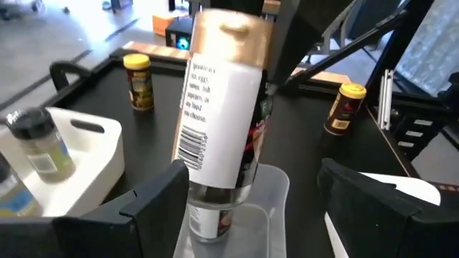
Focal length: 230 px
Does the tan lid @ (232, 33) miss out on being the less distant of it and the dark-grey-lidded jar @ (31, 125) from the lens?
no
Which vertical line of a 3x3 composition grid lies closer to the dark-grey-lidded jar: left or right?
left
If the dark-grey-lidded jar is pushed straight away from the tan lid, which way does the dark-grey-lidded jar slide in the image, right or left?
left
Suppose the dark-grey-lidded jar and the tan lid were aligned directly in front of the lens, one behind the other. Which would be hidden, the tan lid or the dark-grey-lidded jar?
the dark-grey-lidded jar
